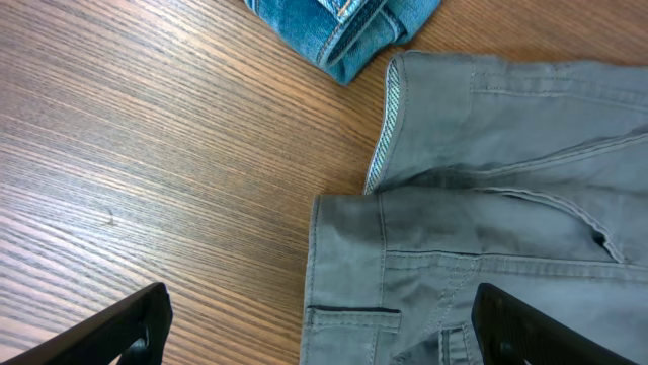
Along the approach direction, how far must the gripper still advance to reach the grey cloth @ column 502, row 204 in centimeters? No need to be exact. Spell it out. Eleven centimetres
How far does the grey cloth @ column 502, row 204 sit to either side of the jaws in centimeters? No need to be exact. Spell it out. Right: eleven centimetres
